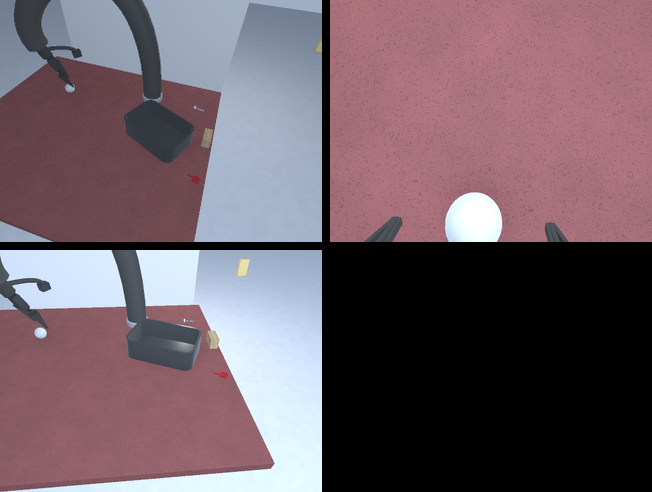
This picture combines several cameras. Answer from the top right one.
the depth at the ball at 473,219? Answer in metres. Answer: 0.123 metres.
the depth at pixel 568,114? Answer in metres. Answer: 0.164 metres.
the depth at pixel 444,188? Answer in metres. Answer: 0.162 metres.
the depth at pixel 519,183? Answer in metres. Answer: 0.161 metres.
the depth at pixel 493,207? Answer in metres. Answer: 0.134 metres.
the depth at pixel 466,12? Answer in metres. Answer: 0.171 metres.
